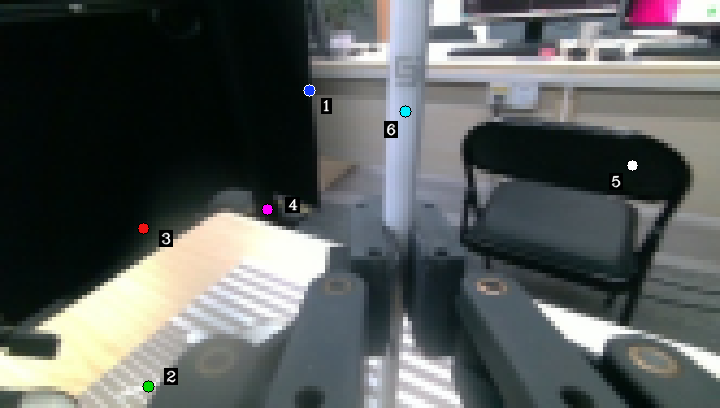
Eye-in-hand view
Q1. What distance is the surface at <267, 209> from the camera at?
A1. The depth is 188 cm.

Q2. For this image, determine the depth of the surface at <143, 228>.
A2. Estimated at 154 cm.

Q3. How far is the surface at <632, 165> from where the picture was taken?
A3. Estimated at 69 cm.

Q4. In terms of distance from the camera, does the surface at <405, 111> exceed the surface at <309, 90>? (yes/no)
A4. no

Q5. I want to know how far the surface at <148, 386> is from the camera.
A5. It's about 42 cm away.

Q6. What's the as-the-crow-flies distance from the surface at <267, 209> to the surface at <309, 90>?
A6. My estimate is 70 cm.

